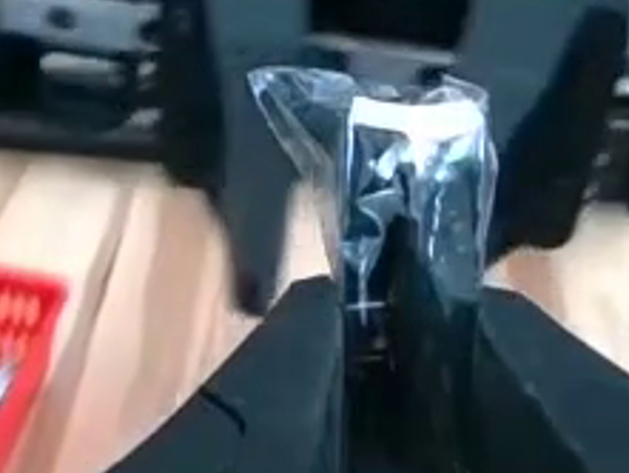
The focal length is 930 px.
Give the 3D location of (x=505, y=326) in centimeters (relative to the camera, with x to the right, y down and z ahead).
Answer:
(1.9, 0.9, 9.2)

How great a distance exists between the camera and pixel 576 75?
6.68 inches

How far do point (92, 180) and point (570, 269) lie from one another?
0.291 meters

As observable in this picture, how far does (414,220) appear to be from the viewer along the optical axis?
0.096 m

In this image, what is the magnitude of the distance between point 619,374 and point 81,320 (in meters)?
0.438

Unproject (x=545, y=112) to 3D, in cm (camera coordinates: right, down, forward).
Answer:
(4.3, -2.3, 17.0)

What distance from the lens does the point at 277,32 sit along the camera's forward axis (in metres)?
0.165

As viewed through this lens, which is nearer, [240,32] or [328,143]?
[328,143]

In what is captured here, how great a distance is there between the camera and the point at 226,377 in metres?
0.080

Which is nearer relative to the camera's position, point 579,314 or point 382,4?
point 382,4

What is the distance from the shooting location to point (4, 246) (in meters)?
0.523

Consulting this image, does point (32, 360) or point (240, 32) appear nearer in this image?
point (240, 32)

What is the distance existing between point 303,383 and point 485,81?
98mm

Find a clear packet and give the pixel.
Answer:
[405, 200]

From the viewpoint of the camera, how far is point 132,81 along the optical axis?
223 millimetres

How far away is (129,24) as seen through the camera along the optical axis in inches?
8.06

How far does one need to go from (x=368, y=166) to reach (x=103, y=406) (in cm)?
38.6

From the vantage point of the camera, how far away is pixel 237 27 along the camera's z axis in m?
0.165
